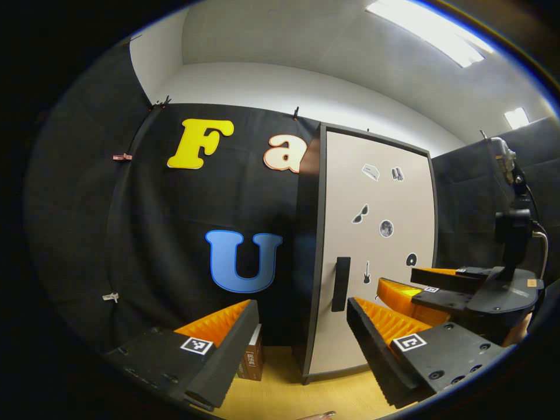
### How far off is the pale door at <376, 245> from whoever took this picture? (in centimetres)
Approximately 38.8 cm.

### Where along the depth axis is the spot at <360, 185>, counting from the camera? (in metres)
Approximately 0.413 m.

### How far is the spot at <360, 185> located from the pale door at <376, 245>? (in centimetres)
Approximately 16.7 cm.

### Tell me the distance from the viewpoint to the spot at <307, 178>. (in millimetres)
Approximately 566 mm.

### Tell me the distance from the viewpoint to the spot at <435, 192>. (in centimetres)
Approximately 41.1 cm.

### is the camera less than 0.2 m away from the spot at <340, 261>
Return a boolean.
False

